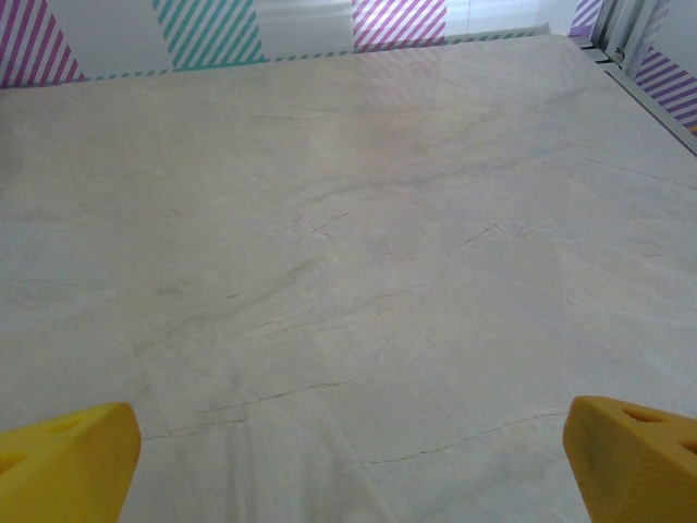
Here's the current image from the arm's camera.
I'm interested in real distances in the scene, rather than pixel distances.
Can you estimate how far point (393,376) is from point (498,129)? approx. 0.201 metres
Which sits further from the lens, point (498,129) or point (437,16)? point (437,16)
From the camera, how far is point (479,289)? approx. 0.207 metres
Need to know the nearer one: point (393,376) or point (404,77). point (393,376)
